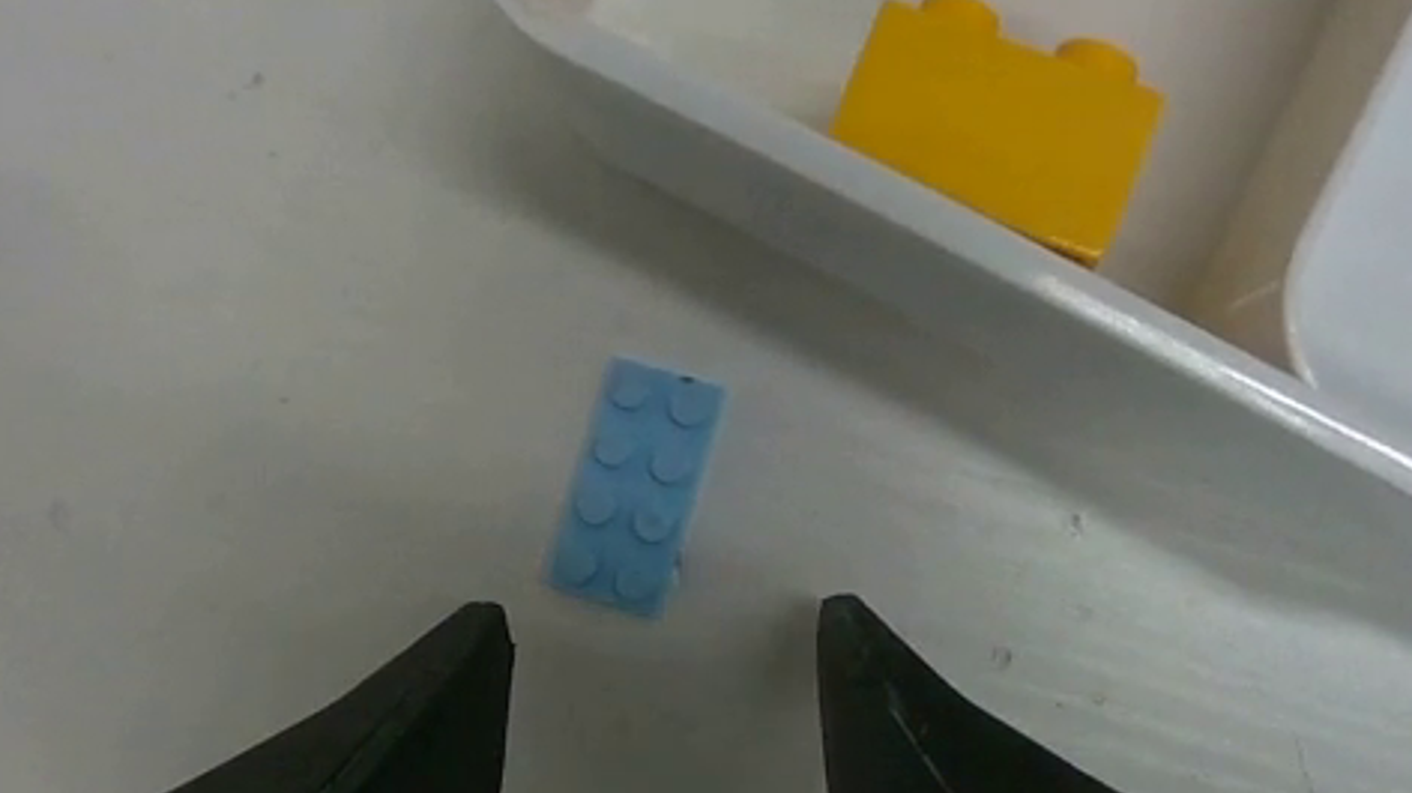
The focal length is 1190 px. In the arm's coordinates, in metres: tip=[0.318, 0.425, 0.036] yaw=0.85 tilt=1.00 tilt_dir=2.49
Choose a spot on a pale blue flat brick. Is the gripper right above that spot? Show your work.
Pale blue flat brick: pixel (638, 480)
Spot straight below the gripper: (670, 624)
Offset right in the image ≈ -0.004 m
Offset up in the image ≈ 0.019 m
Image right, in the arm's axes = (cos(yaw), sin(yaw)) = (cos(0.85), sin(0.85)) = (0.660, 0.751)
Image up, in the arm's axes = (-sin(yaw), cos(yaw)) = (-0.751, 0.660)
Move = offset right × image right + offset up × image up = -0.004 × (0.660, 0.751) + 0.019 × (-0.751, 0.660) = (-0.017, 0.010) m
Target = tip + move = (0.318, 0.425) + (-0.017, 0.010) = (0.301, 0.435) m
Distance to move = √((-0.017)² + 0.010²) = 0.01972 m
Lined up (within 0.02 m)? 0.01972 < 0.02, so yes
